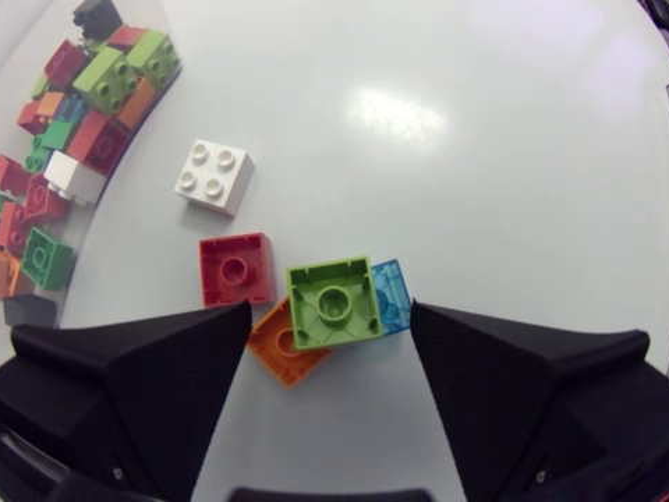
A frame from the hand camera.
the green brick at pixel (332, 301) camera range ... 12.1 centimetres
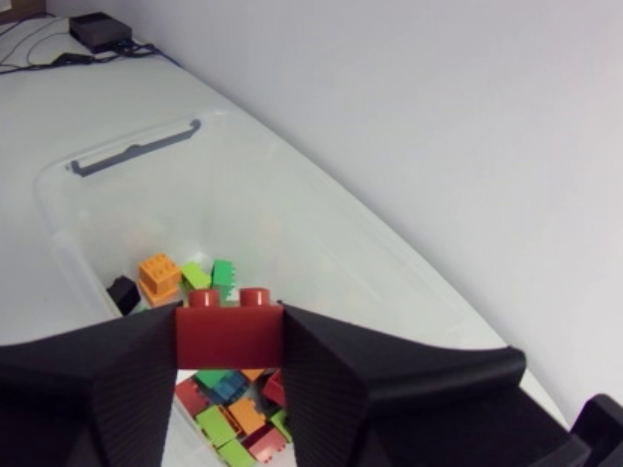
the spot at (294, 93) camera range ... 55.3 centimetres
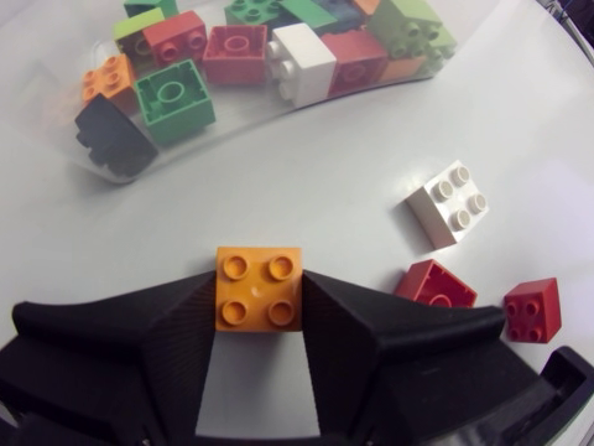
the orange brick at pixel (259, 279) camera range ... 10.0 centimetres
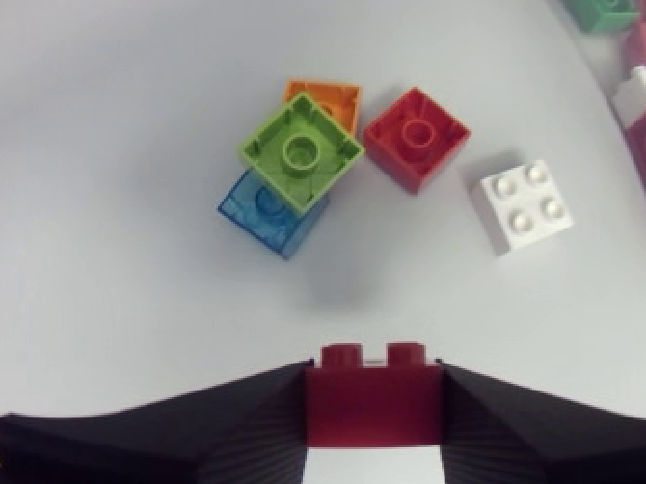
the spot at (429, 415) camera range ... 9.2 centimetres
